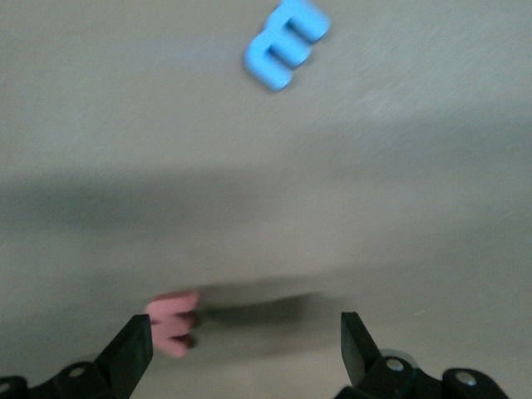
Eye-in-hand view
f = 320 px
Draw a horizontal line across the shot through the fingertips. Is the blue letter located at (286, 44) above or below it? In the shot, the blue letter located at (286, 44) is above the fingertips.
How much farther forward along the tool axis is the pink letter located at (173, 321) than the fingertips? Approximately 0.6 cm.
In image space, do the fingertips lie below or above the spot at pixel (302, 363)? The fingertips appear above the spot at pixel (302, 363) in the shot.
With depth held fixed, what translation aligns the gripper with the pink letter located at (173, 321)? You'd go 3.9 cm to the left and 0.5 cm down.
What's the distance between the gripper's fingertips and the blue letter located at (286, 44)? About 13.3 cm.
